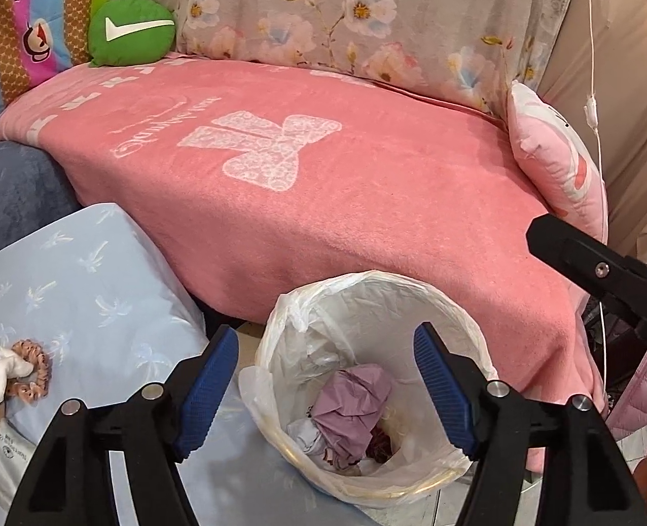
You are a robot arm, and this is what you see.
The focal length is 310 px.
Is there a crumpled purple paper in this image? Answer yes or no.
Yes
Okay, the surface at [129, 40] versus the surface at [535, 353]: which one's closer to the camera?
The surface at [535, 353]
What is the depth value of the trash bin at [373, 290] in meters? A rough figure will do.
Approx. 0.37 metres
